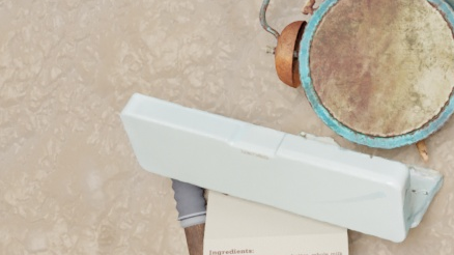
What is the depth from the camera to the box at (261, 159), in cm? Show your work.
Edges: (120, 120), (427, 208)
Physical size across the view ≈ 21.6 cm
Size in pixels = √((427 − 120)² + (208 − 120)²) = 319 px
Focal length ≈ 950 px
Distance = focal length × physical size / size in pixels = 950 × 21.6 / 319 = 64.3 cm
